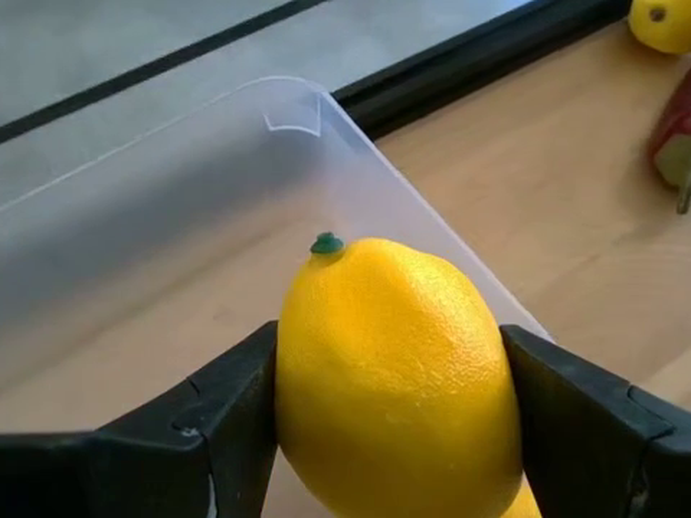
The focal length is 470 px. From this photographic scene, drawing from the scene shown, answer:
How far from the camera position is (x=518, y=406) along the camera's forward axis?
90 millimetres

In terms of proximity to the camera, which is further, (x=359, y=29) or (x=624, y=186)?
(x=359, y=29)

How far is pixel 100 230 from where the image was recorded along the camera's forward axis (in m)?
0.185

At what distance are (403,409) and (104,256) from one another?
0.157 metres

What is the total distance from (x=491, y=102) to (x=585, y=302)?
4.26 inches

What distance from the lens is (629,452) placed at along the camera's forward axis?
0.193 feet

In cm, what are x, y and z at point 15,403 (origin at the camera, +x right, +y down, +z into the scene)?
(-12.4, 5.4, 17.5)

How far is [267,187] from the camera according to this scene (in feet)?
0.679

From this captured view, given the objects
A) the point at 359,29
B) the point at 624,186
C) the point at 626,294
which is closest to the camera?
the point at 626,294

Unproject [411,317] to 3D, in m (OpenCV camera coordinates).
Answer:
(0.012, 0.011, 0.086)

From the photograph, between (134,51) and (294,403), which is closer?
(294,403)

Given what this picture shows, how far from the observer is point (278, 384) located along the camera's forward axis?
0.088m

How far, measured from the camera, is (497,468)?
3.16 inches

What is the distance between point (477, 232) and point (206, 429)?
0.516 ft

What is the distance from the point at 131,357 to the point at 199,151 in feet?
0.278

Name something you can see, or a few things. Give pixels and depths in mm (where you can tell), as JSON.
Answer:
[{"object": "lemon", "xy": [395, 376], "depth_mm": 80}, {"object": "clear tray", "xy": [108, 274]}]

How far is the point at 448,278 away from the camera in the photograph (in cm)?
9.5

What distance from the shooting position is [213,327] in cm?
18.4
